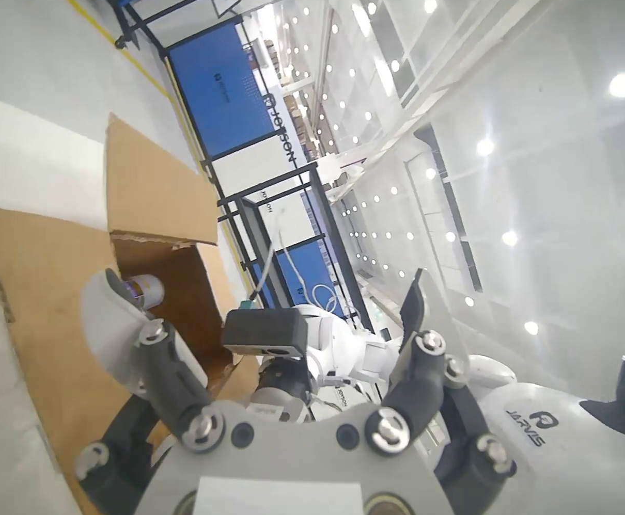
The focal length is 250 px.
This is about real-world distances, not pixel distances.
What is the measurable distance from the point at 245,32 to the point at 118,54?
5.232 feet

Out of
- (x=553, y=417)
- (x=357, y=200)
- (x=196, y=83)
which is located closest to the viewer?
(x=553, y=417)

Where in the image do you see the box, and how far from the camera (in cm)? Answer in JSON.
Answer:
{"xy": [156, 191], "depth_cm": 32.4}

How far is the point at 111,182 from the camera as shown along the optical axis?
0.792ft

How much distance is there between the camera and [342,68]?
5.439m

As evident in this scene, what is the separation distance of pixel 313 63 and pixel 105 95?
16.560 feet

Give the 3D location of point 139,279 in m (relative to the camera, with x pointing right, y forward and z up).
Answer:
(-0.277, 0.373, -0.035)

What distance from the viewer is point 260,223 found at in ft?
4.390

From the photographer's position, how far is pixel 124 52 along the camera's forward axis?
1.940m

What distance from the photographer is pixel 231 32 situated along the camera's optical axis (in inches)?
109.09

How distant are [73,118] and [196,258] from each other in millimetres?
1577

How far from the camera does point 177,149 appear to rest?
2473 millimetres

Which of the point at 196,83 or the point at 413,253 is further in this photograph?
the point at 413,253

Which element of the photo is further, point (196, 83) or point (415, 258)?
point (415, 258)

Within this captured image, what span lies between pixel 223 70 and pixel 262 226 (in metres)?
2.687

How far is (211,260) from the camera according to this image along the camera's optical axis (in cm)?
46.0

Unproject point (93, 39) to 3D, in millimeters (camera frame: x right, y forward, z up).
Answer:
(-1582, 1543, 1593)

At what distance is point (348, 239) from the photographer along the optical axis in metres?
6.878
